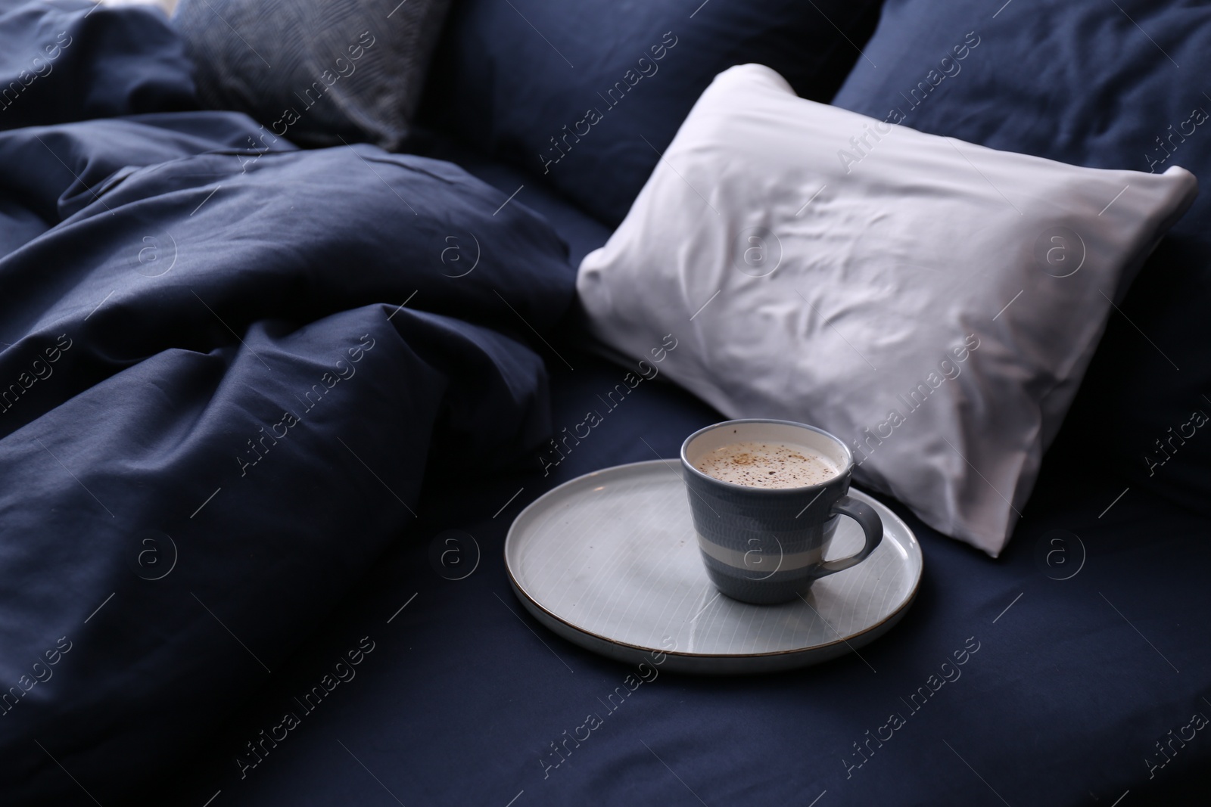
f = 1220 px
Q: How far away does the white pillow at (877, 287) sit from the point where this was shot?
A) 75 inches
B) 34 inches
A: B
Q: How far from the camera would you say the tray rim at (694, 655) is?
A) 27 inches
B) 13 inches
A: A
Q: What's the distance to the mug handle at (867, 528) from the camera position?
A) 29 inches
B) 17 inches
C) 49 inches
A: A
